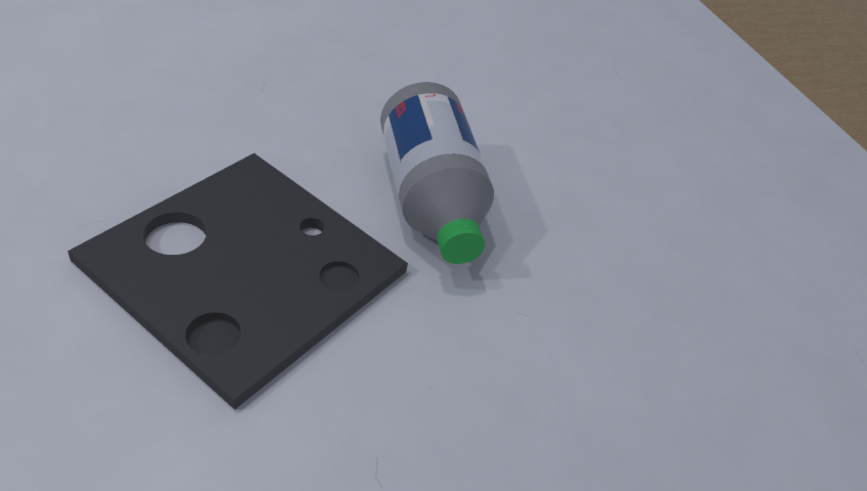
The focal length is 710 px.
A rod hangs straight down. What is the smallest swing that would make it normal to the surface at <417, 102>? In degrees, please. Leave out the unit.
22
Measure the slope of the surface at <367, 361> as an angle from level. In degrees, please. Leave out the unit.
0
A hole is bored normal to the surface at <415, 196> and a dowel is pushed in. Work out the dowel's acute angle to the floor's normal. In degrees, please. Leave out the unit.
72
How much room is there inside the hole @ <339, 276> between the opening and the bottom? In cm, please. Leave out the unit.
0.4
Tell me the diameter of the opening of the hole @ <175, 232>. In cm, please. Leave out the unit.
3.9
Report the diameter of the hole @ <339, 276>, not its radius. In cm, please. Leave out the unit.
2.6
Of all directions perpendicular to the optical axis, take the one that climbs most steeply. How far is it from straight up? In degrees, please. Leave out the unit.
45
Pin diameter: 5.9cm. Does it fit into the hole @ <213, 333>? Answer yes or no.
No.
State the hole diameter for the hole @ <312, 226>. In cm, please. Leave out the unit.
1.7
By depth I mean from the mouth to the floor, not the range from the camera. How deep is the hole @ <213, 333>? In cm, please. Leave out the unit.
0.7
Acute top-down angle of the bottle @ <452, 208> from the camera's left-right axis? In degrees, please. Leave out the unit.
78
